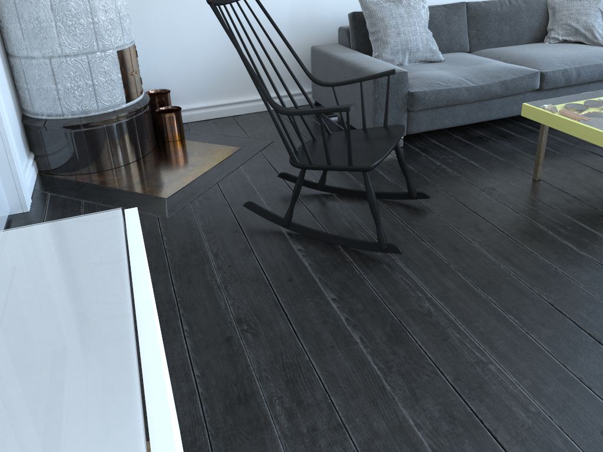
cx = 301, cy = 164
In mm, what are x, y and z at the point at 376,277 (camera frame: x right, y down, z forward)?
(287, 433, 1980)

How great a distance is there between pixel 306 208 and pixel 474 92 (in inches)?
54.4

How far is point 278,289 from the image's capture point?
194cm

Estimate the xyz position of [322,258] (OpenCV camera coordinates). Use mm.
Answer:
(88, 385, 2113)

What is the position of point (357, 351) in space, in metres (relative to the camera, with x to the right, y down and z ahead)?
(0.18, 0.59, 1.63)

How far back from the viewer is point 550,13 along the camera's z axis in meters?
4.07

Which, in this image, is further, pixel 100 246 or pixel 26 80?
pixel 100 246

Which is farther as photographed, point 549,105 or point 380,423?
point 549,105

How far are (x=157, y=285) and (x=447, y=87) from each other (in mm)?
2044

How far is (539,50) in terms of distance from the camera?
3.76m

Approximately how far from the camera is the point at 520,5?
401cm

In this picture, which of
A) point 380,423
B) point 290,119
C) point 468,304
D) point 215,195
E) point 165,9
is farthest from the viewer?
point 165,9

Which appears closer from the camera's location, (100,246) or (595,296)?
(595,296)

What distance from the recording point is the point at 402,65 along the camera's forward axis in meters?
3.47

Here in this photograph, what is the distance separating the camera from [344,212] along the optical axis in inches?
97.0

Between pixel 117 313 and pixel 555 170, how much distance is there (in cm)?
836

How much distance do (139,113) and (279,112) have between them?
54.9 inches

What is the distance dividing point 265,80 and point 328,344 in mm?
2588

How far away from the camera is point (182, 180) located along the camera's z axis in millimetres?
2865

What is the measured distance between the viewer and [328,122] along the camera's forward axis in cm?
369

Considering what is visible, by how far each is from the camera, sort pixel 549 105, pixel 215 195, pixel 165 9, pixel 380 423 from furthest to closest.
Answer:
pixel 549 105 > pixel 165 9 > pixel 215 195 > pixel 380 423

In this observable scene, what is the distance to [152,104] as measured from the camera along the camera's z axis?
11.5 feet

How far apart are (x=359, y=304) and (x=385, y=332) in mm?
163
